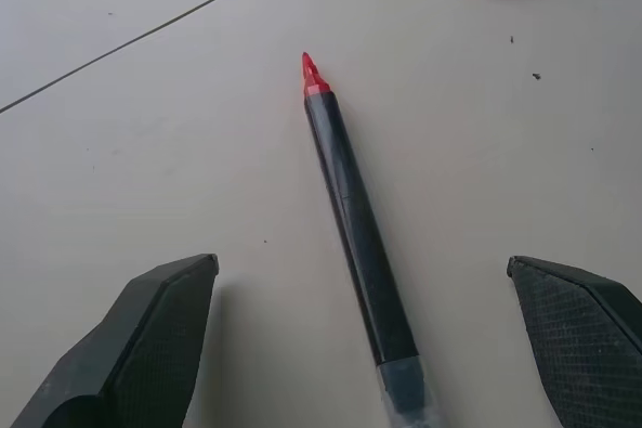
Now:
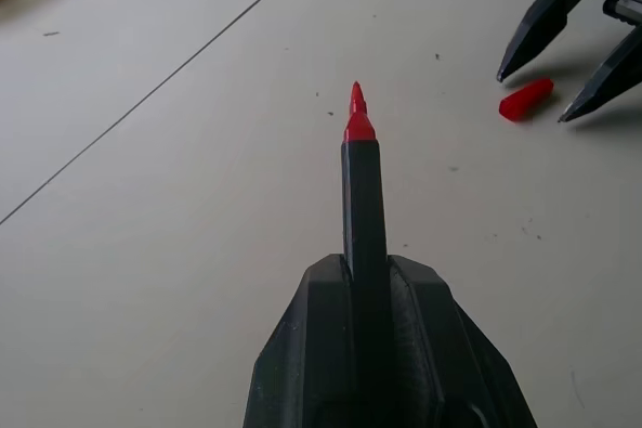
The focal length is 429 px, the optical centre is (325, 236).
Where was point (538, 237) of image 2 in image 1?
out of view
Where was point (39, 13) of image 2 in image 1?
out of view
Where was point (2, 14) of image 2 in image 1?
out of view
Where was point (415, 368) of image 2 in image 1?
on the gripper
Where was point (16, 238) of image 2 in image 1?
out of view
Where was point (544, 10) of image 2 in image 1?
out of view
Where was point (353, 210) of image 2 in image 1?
moved
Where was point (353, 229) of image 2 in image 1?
moved
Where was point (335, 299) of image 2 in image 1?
on the gripper
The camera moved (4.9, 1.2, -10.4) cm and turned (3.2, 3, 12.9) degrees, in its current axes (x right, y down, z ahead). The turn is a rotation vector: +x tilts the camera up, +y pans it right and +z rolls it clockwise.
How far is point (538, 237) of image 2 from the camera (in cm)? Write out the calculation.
Same point in image 1: out of view, so can't triangulate
Depth by eye ≈ 17.4 cm
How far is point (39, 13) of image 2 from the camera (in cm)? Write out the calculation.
Same point in image 1: out of view, so can't triangulate
Depth by eye ≈ 32.8 cm
